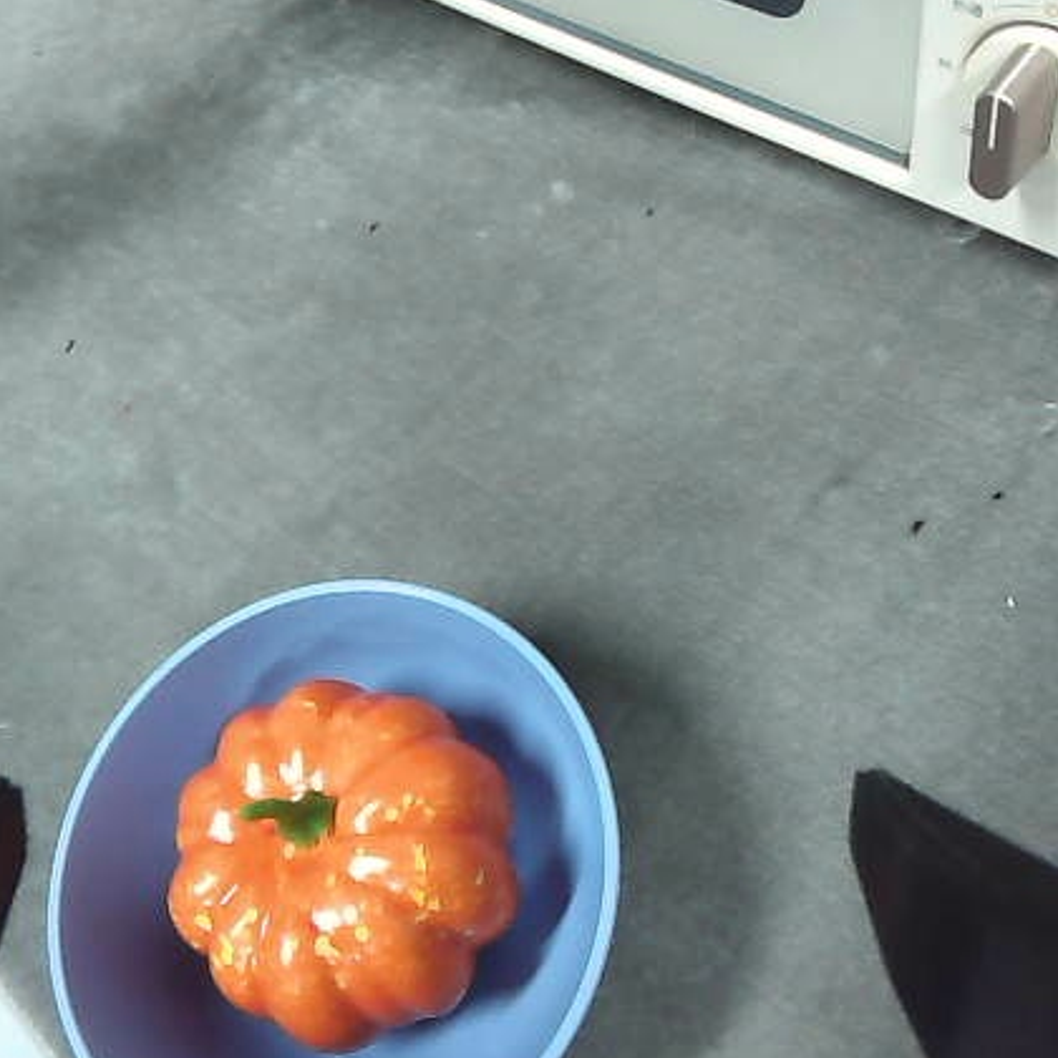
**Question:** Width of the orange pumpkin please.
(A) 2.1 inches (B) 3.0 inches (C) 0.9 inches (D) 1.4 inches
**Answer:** (B) 3.0 inches

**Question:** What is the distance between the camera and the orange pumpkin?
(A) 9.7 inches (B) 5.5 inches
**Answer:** (A) 9.7 inches

